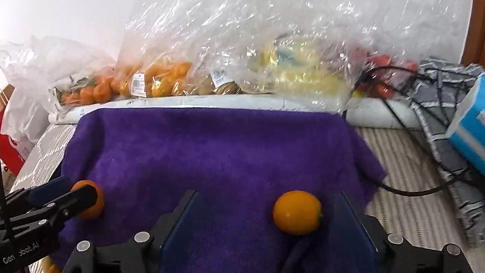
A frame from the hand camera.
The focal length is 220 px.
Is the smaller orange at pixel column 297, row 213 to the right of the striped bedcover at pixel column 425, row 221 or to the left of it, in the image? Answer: left
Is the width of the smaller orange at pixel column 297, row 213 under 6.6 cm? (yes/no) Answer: Yes
